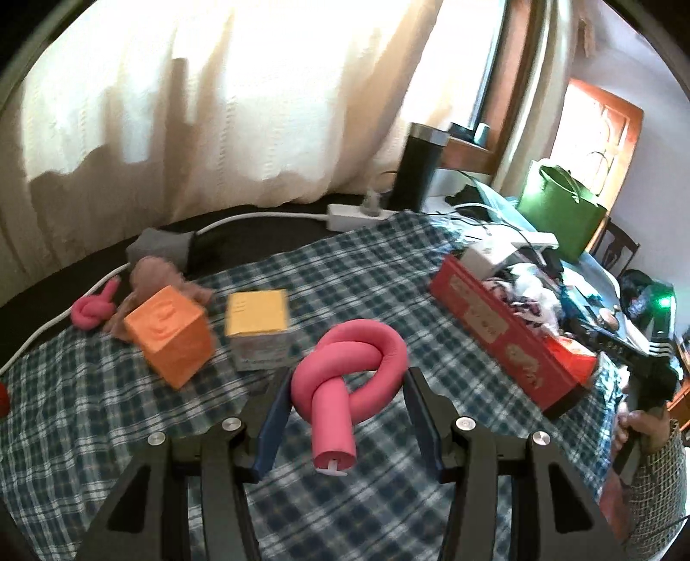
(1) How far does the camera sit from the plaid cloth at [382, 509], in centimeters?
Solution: 14.5cm
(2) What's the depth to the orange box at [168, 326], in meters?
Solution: 0.164m
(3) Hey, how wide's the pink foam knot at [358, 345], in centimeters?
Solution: 4.0cm
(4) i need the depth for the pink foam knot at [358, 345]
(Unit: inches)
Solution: 4.8in
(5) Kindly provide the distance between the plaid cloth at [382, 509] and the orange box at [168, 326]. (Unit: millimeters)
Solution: 203mm
